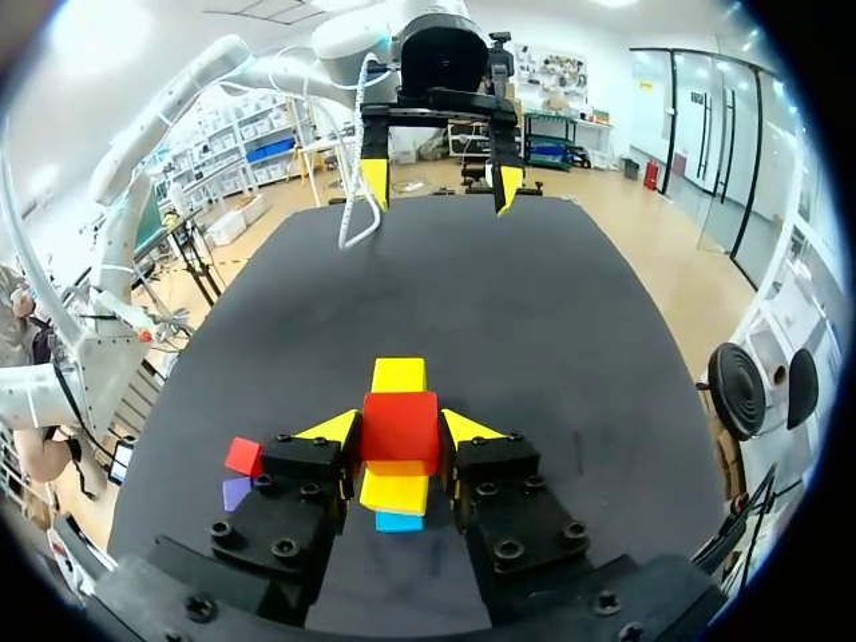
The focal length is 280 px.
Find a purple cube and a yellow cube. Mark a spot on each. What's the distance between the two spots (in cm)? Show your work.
Purple cube: at (236, 488), depth ≈ 16.1 cm
Yellow cube: at (396, 373), depth ≈ 16.6 cm
Difference across the image ≈ 16.8 cm
Depth difference = 16.6 - 16.1 = 0.5 cm
Total distance = √(difference across the image² + depth difference²) = √(16.8² + 0.5²) = 16.8 cm
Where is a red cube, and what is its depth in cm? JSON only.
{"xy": [399, 420], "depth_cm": 10.0}
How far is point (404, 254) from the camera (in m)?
0.42
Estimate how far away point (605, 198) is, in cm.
236.5
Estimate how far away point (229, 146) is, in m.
3.45
